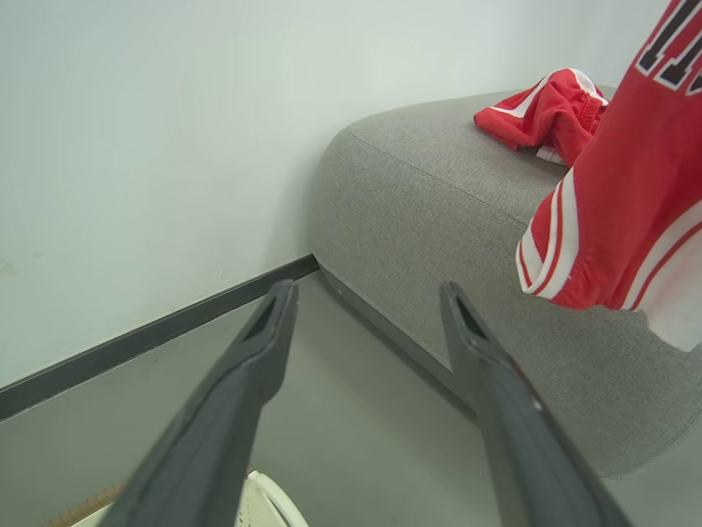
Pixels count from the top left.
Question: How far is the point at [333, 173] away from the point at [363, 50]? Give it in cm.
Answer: 20.5 centimeters

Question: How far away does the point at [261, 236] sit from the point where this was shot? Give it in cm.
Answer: 59.1 centimeters

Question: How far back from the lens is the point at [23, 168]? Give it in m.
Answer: 0.342 meters

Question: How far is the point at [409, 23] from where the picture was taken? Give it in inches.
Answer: 22.3 inches

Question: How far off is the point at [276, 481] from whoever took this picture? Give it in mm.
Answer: 420 millimeters

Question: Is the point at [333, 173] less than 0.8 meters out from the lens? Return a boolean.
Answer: true

